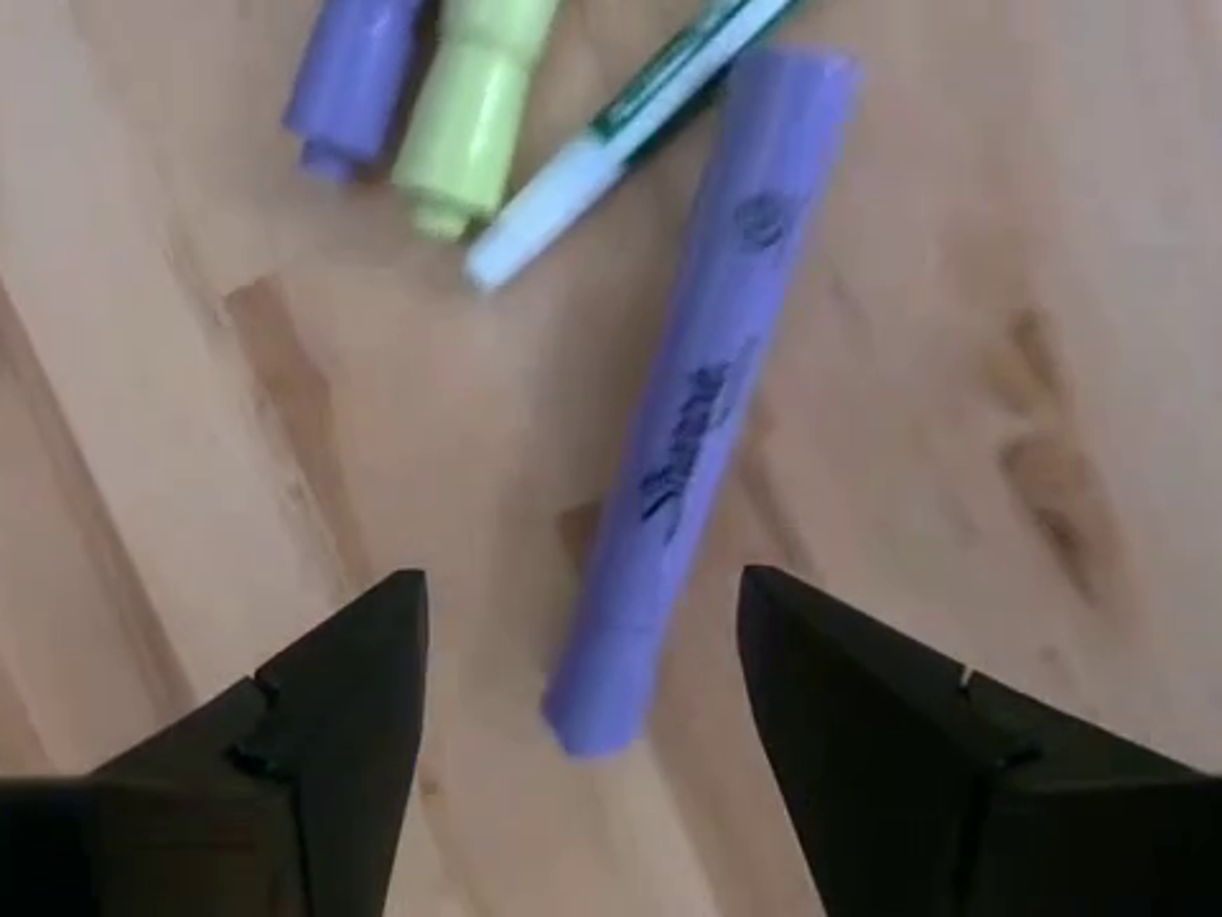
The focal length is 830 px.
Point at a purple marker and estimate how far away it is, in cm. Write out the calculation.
Pixel: (790, 92)
Edge pixels: (594, 756), (802, 52)
Size in pixels = sqrt((802 - 594)^2 + (756 - 52)^2) = 734 px
Physical size ≈ 11.8 cm
Distance = focal length * physical size / size in pixels = 830 * 11.8 / 734 = 13.3 cm
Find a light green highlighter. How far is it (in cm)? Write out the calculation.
Pixel: (451, 169)
Edge pixels: (419, 98), (520, 126)
Size in pixels = sqrt((520 - 419)^2 + (126 - 98)^2) = 105 px
Physical size ≈ 1.7 cm
Distance = focal length * physical size / size in pixels = 830 * 1.7 / 105 = 13.4 cm
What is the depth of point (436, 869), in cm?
17.5
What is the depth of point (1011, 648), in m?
0.143
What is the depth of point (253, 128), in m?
0.155
